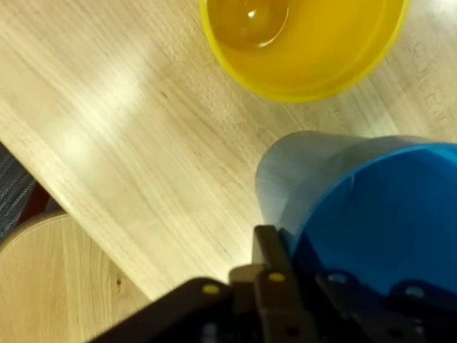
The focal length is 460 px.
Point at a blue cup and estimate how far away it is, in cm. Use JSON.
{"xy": [402, 208], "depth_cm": 21.7}
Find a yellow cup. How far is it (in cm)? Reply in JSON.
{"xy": [300, 35], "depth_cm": 27.4}
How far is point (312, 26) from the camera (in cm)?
26.3
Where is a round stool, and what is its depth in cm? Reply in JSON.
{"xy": [58, 292], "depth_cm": 72.3}
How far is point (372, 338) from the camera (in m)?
0.09
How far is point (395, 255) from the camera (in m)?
0.21
